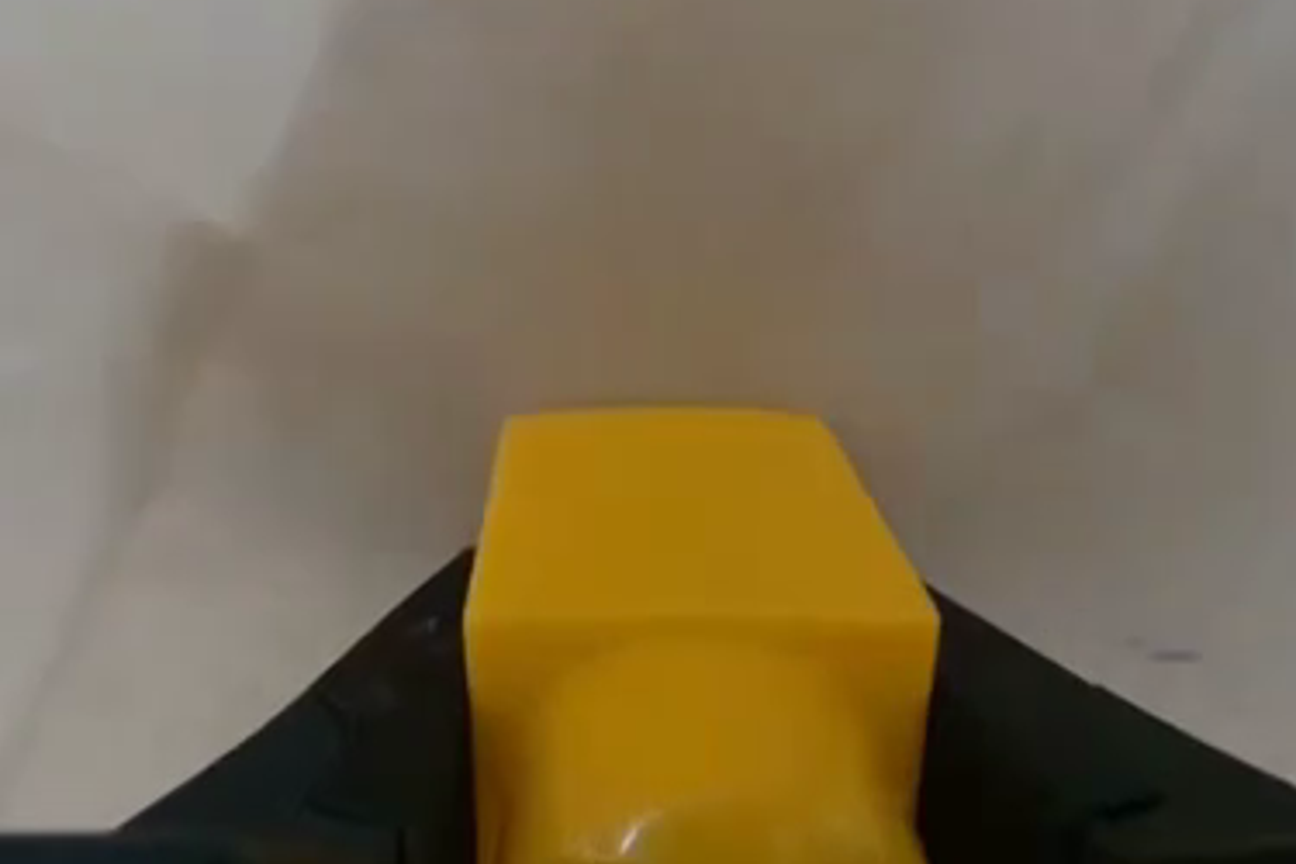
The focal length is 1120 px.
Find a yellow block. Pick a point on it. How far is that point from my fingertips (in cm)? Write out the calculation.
Where the fingertips would meet: at (652, 607), depth ≈ 11.0 cm
Yellow block: at (703, 620), depth ≈ 7.2 cm
Forward = object depth - fingertip depth = 7.2 - 11.0 = -3.8 cm
Right of the fingertips ≈ 0.0 cm
Down from the fingertips ≈ -0.6 cm
Straight-line distance = sqrt(forward^2 + right^2 + down^2) = sqrt((-3.8)^2 + 0.0^2 + (-0.6)^2) = 3.8 cm
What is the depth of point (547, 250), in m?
0.10
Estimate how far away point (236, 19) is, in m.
0.10
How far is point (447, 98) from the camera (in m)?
0.10
